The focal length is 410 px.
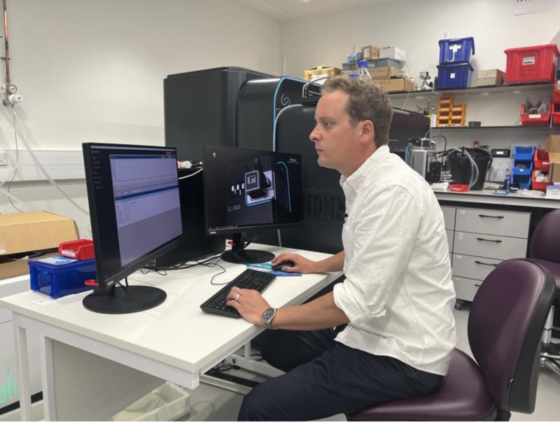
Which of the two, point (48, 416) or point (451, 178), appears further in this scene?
point (451, 178)

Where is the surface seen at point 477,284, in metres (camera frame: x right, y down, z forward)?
(1.48, 0.55, 3.09)

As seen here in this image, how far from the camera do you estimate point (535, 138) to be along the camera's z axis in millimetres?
3967

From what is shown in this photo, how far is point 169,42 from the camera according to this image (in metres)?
4.09

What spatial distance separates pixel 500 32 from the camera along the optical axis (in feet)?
13.7

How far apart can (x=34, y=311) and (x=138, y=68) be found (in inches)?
122

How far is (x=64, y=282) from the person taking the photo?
126cm

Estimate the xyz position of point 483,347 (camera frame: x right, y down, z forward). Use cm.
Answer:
(60, 40, 123)

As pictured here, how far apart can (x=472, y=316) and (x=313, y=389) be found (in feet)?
1.95

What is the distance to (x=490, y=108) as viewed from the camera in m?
4.21

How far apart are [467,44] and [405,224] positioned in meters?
3.61

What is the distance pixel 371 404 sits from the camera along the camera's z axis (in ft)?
3.73

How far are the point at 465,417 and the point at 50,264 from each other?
49.5 inches

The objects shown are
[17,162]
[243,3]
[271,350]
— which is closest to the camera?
[271,350]

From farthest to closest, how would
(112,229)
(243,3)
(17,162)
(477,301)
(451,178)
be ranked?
(243,3) > (451,178) > (17,162) > (477,301) > (112,229)

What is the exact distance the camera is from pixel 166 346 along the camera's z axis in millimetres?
976

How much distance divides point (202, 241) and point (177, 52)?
305 cm

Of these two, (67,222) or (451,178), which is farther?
(451,178)

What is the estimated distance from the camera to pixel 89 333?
1052mm

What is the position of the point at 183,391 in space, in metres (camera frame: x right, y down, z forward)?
(-0.44, 0.83, 1.90)

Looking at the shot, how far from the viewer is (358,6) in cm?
497

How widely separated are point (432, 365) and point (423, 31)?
4372 millimetres

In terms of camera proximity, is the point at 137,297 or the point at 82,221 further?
the point at 82,221
